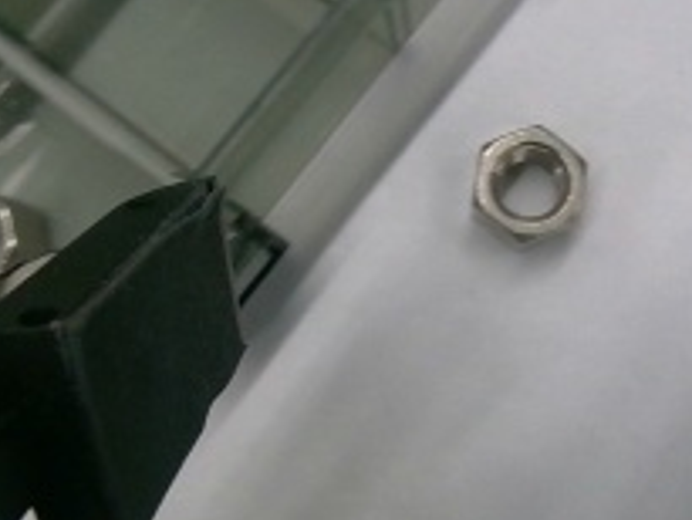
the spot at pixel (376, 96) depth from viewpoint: 154 mm
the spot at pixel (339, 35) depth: 118 mm
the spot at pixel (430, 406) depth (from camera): 144 mm
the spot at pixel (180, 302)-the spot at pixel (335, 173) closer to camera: the spot at pixel (180, 302)
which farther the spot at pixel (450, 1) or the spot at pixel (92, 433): the spot at pixel (450, 1)
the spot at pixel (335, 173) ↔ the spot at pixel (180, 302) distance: 70 mm
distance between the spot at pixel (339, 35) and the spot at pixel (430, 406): 72 mm
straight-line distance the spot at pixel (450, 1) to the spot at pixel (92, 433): 117 mm
